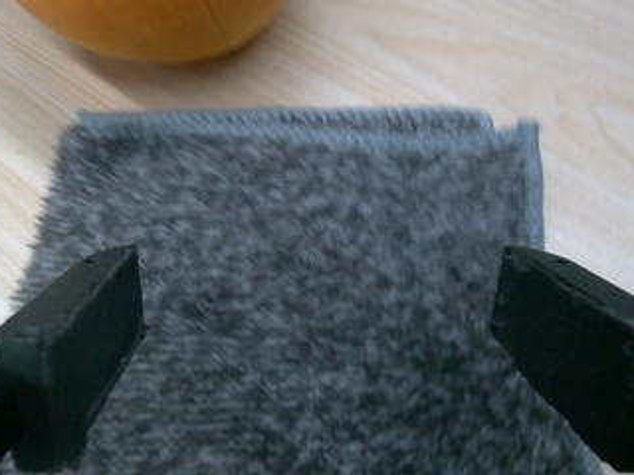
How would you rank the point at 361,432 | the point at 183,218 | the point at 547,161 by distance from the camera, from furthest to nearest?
the point at 547,161 > the point at 183,218 > the point at 361,432

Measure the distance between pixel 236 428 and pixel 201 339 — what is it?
2.4cm

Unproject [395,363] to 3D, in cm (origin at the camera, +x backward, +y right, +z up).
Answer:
(-11.3, 2.0, -3.2)

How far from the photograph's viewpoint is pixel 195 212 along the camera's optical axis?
12.9cm

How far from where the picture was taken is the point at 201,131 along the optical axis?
14.0 centimetres

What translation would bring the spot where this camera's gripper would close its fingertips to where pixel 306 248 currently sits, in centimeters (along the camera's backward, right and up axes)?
(-1.2, -0.3, 0.3)

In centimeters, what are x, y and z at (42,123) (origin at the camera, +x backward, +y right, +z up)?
(-15.5, -10.5, 4.4)

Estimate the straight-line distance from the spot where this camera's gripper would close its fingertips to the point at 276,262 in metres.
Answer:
0.01

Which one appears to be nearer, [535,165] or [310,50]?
[535,165]

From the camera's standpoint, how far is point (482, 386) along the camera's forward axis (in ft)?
0.37

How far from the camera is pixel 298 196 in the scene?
13.2cm

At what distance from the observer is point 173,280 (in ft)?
0.39

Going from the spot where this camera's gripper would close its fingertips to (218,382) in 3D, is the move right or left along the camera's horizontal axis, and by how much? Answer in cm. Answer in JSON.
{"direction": "left", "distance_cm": 2.4}

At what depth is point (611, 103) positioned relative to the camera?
0.17m

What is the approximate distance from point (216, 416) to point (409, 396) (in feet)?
0.16

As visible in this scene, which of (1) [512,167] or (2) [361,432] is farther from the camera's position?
(1) [512,167]

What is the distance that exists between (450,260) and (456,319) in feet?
0.06

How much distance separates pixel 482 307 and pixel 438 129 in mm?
60

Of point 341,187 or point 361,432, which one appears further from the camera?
point 341,187

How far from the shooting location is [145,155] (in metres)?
0.14

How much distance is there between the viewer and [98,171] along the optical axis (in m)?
0.13

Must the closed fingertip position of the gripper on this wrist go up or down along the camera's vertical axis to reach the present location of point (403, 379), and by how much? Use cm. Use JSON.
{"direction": "down", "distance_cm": 2.9}

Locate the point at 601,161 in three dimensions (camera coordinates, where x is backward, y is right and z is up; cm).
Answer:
(-16.0, 10.0, 2.7)

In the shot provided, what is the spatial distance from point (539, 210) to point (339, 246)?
6.4 centimetres

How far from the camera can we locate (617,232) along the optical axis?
0.15 metres

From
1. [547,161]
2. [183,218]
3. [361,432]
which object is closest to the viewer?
[361,432]

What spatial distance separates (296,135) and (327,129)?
0.036 ft
